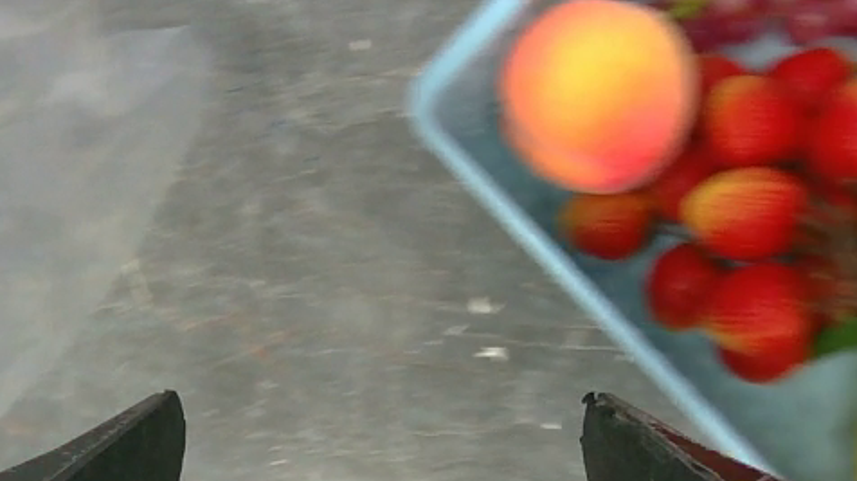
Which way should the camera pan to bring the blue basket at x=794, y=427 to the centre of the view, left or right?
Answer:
Right.
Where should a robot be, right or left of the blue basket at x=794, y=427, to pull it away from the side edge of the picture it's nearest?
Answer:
Left.
